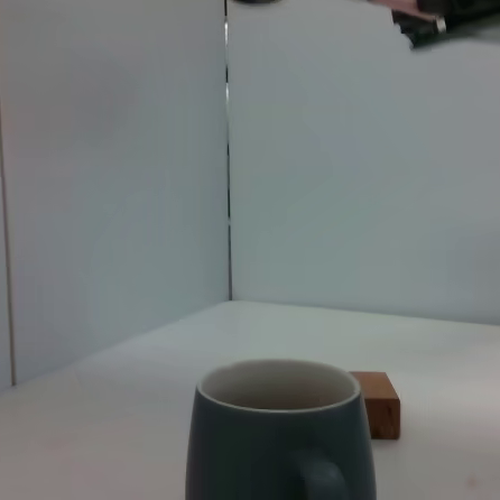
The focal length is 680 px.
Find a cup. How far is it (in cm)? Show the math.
Location: (280, 434)
Endpoints: (191, 429), (368, 429)
Size in the image = 368 - 191 = 177 px
Real size ≈ 8.2 cm
Distance = focal length * real size / size in the image = 680 * 8.2 / 177 = 31.5 cm
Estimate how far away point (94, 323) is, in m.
0.712
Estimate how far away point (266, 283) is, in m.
0.926
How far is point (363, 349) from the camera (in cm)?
70.1
